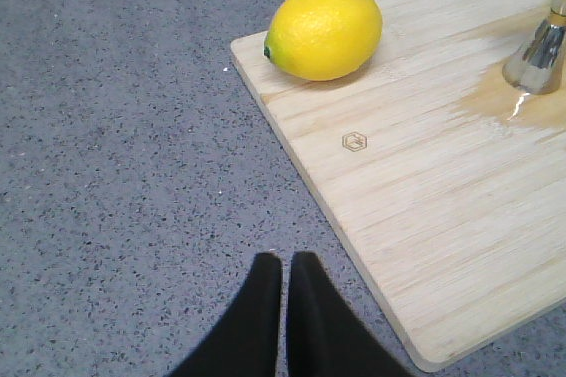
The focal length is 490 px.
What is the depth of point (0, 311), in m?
0.27
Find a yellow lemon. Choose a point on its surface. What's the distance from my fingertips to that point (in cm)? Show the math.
Where the fingertips would meet: pixel (284, 288), depth ≈ 11.6 cm
Yellow lemon: pixel (325, 31), depth ≈ 31.8 cm
Forward = object depth − fingertip depth = 31.8 − 11.6 = 20.2 cm
Right of the fingertips ≈ 2.6 cm
Down from the fingertips ≈ -10.8 cm
Distance = √(forward² + right² + down²) = √(20.2² + 2.6² + (-10.8)²) = 23.1 cm
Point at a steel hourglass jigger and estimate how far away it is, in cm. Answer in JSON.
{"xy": [556, 18], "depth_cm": 32.8}
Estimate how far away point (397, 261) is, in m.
0.27
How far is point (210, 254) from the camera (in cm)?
29.1
